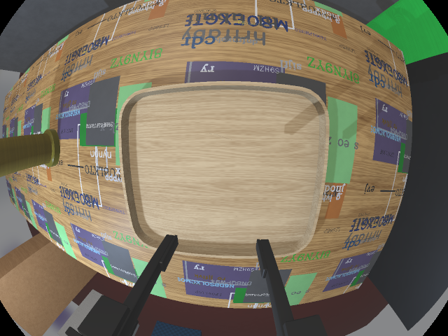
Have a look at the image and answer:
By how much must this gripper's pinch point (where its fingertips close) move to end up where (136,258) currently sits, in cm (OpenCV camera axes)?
(-17.3, 12.2, 13.5)

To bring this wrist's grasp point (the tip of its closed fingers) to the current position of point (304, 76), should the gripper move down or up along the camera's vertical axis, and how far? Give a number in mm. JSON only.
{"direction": "up", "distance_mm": 192}

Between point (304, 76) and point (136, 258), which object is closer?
point (304, 76)

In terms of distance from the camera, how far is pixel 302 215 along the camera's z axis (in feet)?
0.721

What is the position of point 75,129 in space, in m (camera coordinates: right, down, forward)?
(-0.294, -0.077, 0.218)

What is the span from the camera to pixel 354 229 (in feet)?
0.734

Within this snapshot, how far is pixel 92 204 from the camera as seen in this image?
24.4 cm

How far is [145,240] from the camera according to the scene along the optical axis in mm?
230

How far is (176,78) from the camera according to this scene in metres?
0.196

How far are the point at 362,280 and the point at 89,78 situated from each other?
0.808 meters

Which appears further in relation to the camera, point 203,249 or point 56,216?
point 56,216

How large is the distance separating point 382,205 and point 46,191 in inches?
32.80

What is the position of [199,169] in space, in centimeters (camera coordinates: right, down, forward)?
(-3.3, 0.1, 21.5)

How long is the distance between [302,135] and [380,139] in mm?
175

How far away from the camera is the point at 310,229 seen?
207 mm

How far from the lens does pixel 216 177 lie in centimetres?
21.6

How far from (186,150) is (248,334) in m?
2.799

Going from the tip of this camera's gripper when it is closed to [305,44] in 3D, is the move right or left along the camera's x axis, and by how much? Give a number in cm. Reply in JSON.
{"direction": "right", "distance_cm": 13.0}

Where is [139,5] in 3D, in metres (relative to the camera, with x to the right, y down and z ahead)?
(-0.164, -0.312, 0.166)

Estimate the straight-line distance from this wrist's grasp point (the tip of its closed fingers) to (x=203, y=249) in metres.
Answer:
0.128

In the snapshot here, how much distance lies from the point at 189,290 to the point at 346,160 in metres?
0.383

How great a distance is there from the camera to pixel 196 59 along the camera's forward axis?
0.189m

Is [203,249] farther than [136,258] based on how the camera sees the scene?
No

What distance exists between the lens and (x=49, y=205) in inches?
10.43

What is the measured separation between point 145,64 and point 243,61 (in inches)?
5.77
